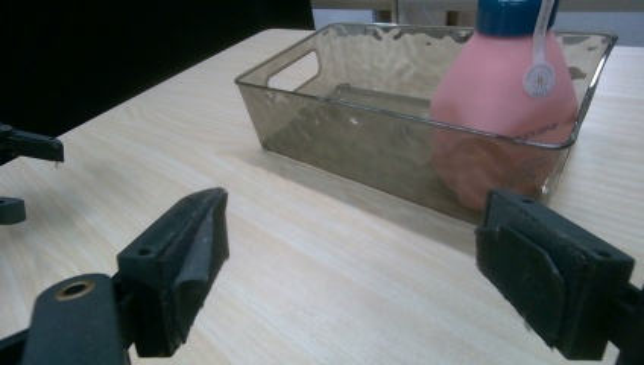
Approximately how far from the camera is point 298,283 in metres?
0.220

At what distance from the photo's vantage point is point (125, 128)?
0.455 metres

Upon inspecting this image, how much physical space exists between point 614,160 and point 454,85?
155mm

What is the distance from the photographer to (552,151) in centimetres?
16.0

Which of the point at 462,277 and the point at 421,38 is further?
the point at 421,38

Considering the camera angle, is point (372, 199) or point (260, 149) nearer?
point (372, 199)

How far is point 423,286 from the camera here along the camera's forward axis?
0.660ft

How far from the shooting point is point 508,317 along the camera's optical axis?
0.179 m

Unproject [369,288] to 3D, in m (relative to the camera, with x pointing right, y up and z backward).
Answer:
(0.030, -0.067, -0.207)

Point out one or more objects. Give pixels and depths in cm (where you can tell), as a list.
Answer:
- clear smoky plastic bin [334,145]
- pink bottle [503,99]: 17.6 cm

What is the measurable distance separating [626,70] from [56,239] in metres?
0.581

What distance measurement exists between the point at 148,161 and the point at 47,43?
64.1 cm

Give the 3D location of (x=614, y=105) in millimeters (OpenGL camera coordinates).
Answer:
(265, 69, -296)

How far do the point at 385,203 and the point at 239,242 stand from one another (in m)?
0.118

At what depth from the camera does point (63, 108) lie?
804 mm

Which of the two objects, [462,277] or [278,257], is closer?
[462,277]

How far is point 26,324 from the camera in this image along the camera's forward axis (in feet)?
0.777

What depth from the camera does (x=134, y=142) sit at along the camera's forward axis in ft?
1.375
